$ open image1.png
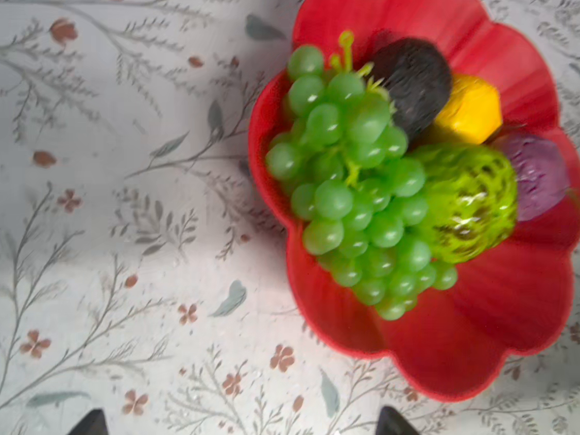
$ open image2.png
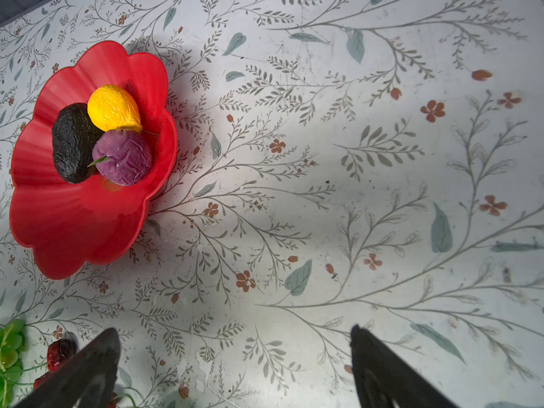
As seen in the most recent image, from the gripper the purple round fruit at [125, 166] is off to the left.
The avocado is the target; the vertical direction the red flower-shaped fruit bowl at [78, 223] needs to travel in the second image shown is up.
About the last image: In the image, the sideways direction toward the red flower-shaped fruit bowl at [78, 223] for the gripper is left.
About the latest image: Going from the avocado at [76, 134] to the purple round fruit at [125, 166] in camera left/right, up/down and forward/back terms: 7 cm to the right, 4 cm down and 3 cm back.
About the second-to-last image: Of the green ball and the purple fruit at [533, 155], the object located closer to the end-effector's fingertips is the green ball.
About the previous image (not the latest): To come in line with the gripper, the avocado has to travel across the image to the left.
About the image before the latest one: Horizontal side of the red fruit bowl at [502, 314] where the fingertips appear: left
